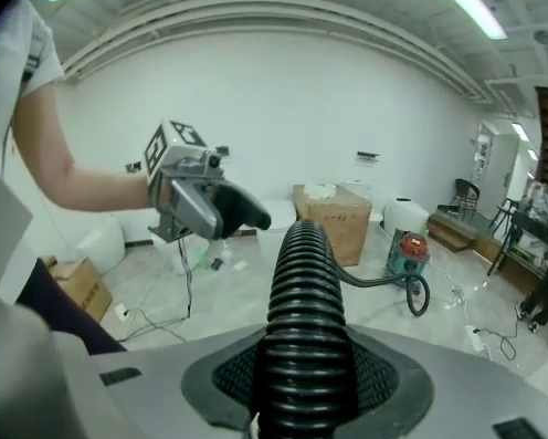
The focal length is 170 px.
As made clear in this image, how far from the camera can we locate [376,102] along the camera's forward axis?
1667mm

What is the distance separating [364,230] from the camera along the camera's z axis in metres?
1.32

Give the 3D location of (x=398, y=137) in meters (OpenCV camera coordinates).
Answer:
(1.634, -1.193, 1.819)

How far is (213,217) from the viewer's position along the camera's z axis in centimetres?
16.9

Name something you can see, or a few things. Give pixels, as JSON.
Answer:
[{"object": "hose", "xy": [307, 310]}]

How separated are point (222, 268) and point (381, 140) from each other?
8.057 feet

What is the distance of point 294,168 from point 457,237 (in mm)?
2635

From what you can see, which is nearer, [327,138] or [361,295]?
[361,295]

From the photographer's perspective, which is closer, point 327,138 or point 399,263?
point 399,263

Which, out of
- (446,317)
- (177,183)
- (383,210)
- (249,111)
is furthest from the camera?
(383,210)

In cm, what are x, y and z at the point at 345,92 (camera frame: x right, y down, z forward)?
(76.0, -153.4, 164.3)

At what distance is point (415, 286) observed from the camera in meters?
1.01

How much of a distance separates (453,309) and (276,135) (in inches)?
95.70

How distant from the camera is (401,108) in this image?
1.67 m

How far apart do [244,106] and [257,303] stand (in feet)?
6.35

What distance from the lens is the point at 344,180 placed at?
6.680ft

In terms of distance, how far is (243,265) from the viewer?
1.64m

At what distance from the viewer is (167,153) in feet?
0.61
